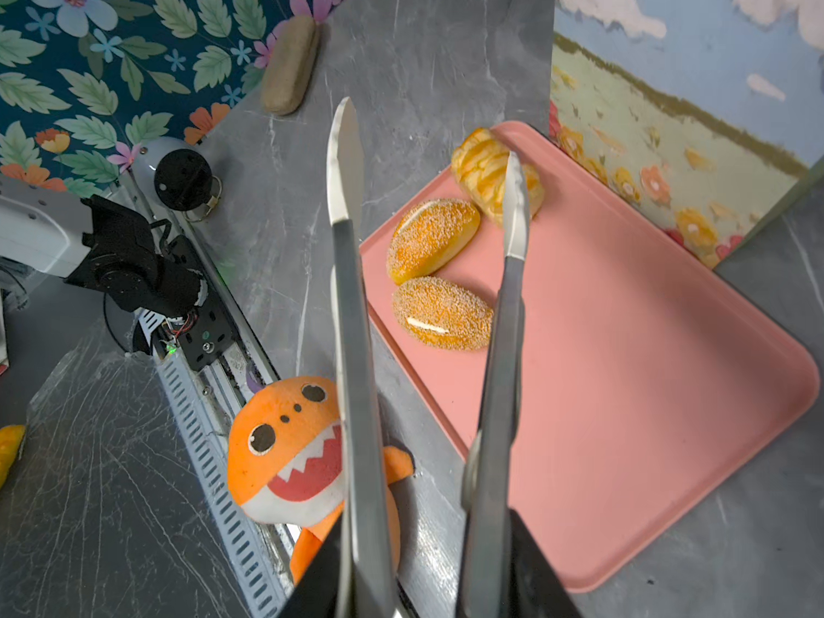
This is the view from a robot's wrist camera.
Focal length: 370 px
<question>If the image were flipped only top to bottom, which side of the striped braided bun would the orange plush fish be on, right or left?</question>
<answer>left</answer>
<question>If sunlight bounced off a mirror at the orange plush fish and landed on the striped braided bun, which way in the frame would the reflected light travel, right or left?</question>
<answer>right</answer>
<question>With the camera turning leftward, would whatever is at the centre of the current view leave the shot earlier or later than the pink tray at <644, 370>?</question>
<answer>later</answer>
